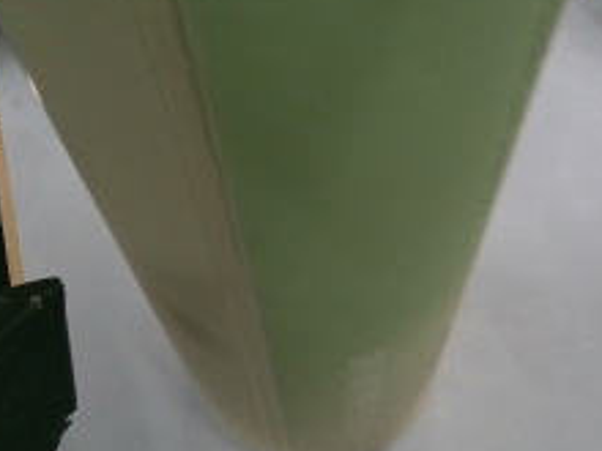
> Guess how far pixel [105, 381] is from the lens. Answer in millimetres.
200 mm
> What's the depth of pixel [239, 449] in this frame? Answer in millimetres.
183 mm
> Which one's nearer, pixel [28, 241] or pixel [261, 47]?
pixel [261, 47]
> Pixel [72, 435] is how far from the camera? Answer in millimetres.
189 mm
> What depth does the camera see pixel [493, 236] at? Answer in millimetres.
226 mm
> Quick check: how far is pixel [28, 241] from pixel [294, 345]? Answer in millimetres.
165 mm
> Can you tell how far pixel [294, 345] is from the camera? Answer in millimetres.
115 mm
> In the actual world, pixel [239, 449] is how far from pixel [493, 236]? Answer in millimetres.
122 mm
